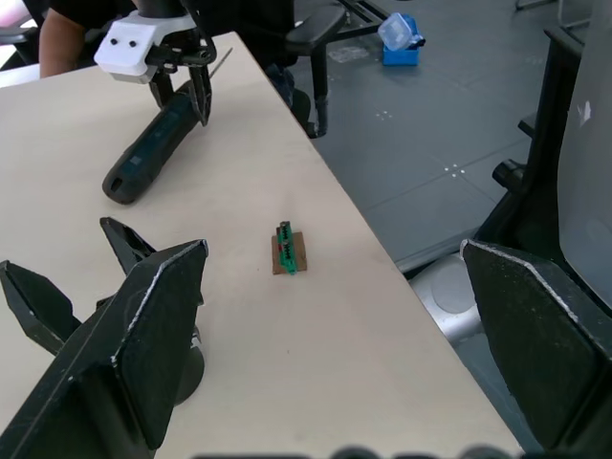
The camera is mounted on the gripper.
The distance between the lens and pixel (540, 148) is 481 mm.
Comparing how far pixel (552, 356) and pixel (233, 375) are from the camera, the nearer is pixel (552, 356).
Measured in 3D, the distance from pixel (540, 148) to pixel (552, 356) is 504 mm.
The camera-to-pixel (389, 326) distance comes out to 265 mm.
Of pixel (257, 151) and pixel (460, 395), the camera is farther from pixel (257, 151).
